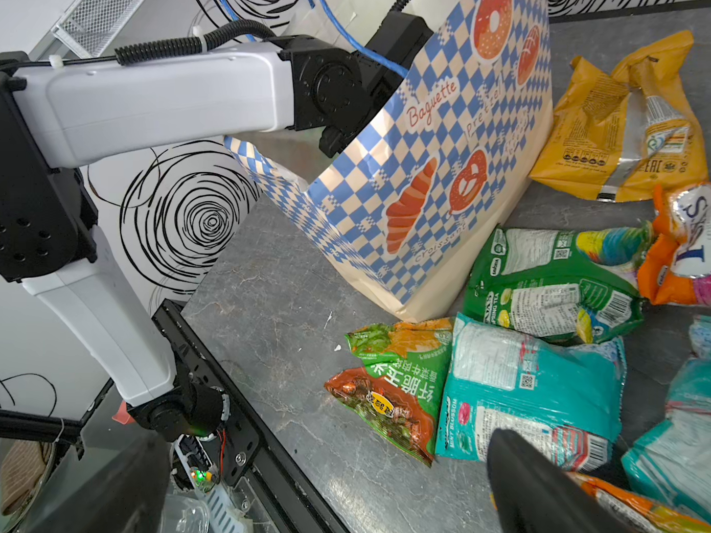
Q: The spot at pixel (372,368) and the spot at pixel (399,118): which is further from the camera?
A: spot at pixel (372,368)
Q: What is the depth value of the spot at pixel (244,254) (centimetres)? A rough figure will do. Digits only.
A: 65
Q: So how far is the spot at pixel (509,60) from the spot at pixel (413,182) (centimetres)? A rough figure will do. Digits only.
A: 13
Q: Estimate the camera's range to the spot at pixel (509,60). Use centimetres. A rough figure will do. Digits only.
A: 28
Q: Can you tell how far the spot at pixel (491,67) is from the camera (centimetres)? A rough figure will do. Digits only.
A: 27
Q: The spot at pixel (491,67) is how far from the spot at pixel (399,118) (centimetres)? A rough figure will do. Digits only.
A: 10
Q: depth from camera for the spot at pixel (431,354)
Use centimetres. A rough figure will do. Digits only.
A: 36
